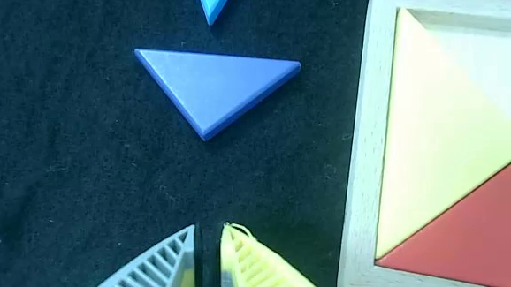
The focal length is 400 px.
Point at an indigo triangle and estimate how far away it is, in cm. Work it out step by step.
Position in the image: (215, 86)
Opposite edges: (211, 137), (218, 55)
Size in the image = √((218 − 211)² + (137 − 55)²) = 82 px
Actual size ≈ 3.2 cm
Depth = focal length × actual size ÷ size in the image = 400 × 3.2 ÷ 82 = 15.6 cm
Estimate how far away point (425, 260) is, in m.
0.136
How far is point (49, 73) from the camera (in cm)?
16.9
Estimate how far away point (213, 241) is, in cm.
14.7
